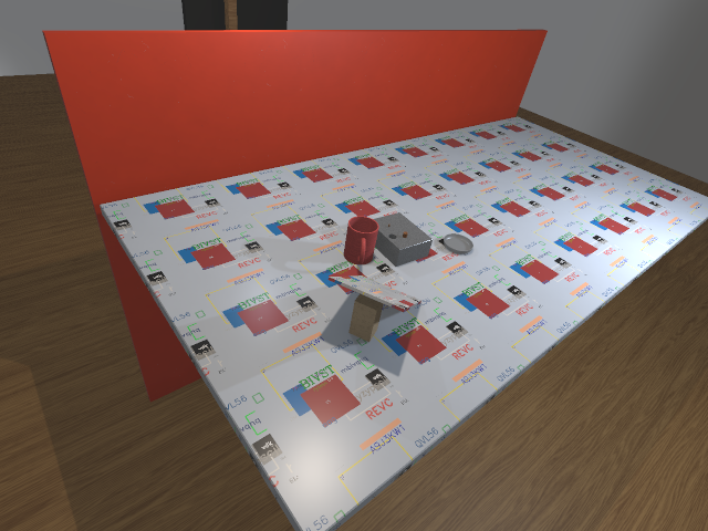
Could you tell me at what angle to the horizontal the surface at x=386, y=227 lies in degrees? 1 deg
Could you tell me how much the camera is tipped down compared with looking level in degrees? 38 deg
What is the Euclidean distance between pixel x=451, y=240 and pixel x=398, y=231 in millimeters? 174 mm
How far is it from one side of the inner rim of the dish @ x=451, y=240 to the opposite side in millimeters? 74 mm
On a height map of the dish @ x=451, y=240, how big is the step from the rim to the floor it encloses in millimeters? 11 mm
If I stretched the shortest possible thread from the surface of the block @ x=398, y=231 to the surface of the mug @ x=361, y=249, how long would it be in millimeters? 24 mm
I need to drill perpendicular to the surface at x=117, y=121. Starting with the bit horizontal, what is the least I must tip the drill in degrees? 0 deg
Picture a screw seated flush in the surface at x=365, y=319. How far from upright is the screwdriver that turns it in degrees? 90 deg
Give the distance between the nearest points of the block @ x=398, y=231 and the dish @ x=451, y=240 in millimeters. 63 mm
